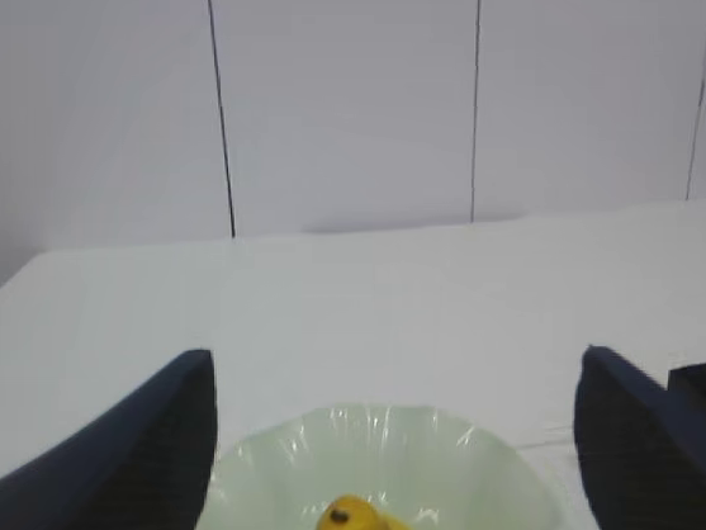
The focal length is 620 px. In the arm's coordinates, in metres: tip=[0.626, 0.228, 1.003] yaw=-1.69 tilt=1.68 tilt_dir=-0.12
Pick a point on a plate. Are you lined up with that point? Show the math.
Plate: at (483, 463)
Going straight down, the gripper lands: below the image
Offset right in the image ≈ 0.063 m
Offset up in the image ≈ 0.247 m
Image right, in the arm's axes = (cos(yaw), sin(yaw)) = (cos(-1.69), sin(-1.69)) = (-0.119, -0.993)
Image up, in the arm's axes = (-sin(yaw), cos(yaw)) = (0.993, -0.119)
Move = offset right · image right + offset up · image up = 0.063 · (-0.119, -0.993) + 0.247 · (0.993, -0.119) = (0.238, -0.092) m
Goal = tip + move = (0.626, 0.228) + (0.238, -0.092) = (0.864, 0.136) m
Length of the move = √(0.238² + (-0.092)²) = 0.255 m
Lined up (within 0.02 m)? 0.255 ≥ 0.02, so no
